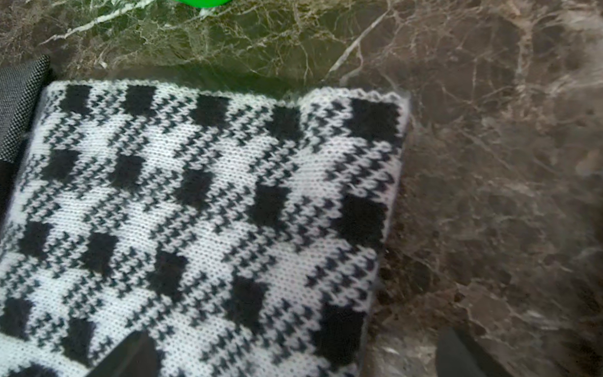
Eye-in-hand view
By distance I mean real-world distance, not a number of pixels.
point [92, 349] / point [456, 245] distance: 7 in
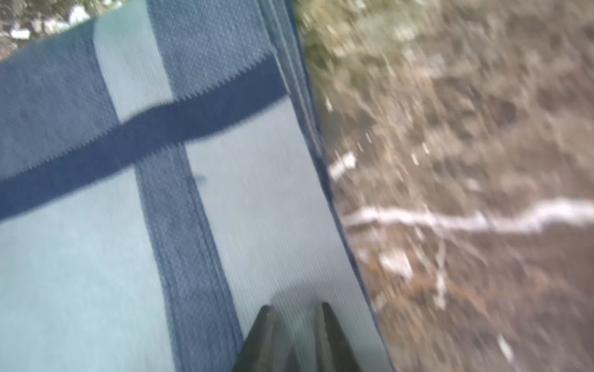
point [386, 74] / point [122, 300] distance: 6 in
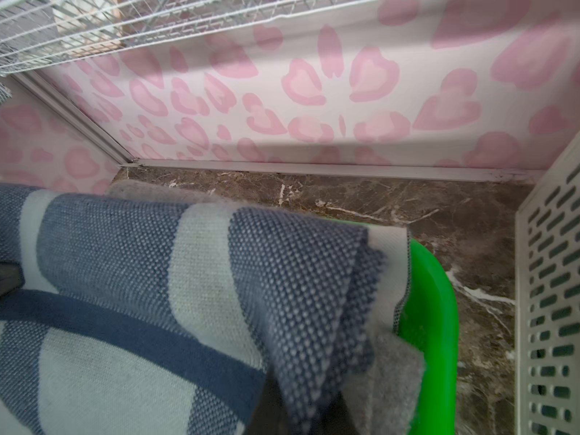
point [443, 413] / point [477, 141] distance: 12 in
